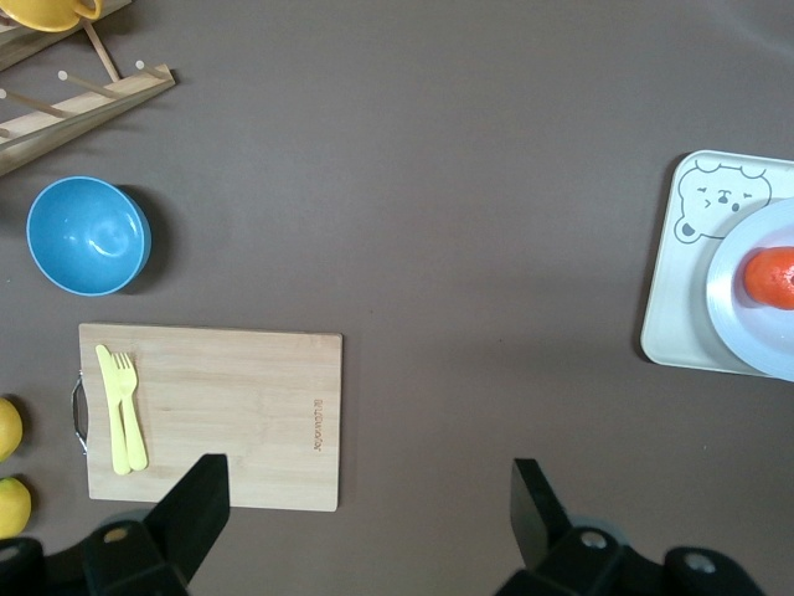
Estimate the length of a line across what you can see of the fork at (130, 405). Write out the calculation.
Physical size ≈ 15.5 cm
Opposite edges: (122, 353), (140, 469)
Size in the image = √((140 − 122)² + (469 − 353)²) = 117 px
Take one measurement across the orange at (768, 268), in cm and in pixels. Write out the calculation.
Physical size ≈ 6.6 cm
Opposite edges: (768, 248), (768, 304)
Size in the image = 304 − 248 = 56 px
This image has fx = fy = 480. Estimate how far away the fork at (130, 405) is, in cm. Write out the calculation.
Depth = focal length × physical size / size in the image = 480 × 15.5 / 117 = 63.6 cm
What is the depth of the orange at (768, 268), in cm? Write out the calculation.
Depth = focal length × physical size / size in the image = 480 × 6.6 / 56 = 56.6 cm
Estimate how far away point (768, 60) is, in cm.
56.4
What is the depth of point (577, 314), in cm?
60.9
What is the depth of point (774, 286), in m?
0.55
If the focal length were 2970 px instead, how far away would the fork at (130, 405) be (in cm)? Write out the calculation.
Depth = focal length × physical size / size in the image = 2970 × 15.5 / 117 = 393.5 cm
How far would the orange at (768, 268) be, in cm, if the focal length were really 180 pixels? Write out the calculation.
Depth = focal length × physical size / size in the image = 180 × 6.6 / 56 = 21.2 cm
